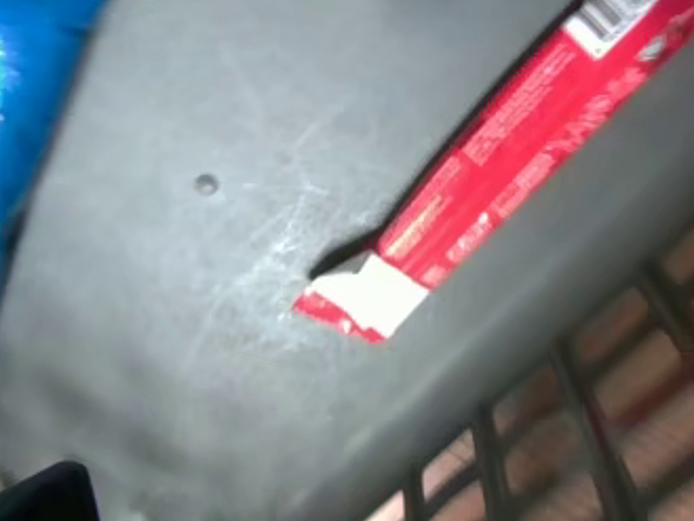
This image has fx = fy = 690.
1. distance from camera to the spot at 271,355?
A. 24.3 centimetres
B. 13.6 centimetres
A.
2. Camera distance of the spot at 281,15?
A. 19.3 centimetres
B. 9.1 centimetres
A.
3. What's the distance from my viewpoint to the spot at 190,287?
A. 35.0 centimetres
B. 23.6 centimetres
B.
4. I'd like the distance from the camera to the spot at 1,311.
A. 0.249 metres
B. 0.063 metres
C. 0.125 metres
A.
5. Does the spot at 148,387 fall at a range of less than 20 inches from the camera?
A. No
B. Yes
B.
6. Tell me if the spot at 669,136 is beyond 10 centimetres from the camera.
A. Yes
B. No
A.
